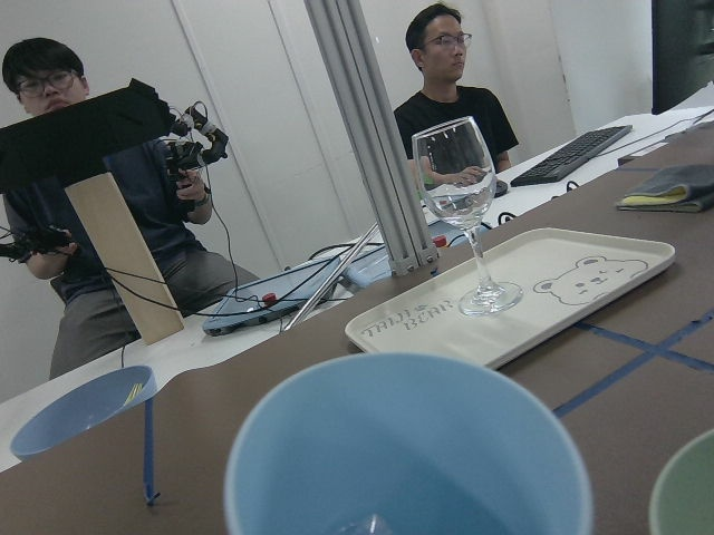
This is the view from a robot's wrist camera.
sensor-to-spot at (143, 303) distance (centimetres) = 119.1
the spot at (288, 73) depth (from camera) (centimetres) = 250.3
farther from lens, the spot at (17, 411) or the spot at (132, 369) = spot at (17, 411)
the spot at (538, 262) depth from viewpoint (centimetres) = 62.5
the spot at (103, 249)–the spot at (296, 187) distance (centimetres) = 152.5
